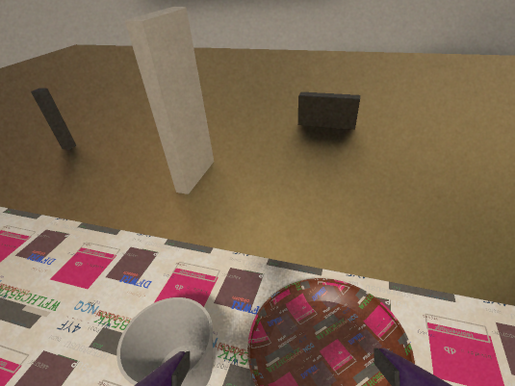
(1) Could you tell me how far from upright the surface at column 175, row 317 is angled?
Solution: Approx. 10°.
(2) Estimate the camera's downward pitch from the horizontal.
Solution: Approx. 37°.
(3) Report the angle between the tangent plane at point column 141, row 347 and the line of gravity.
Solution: Approx. 10°.
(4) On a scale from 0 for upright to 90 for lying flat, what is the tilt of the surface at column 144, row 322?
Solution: Approx. 10°.
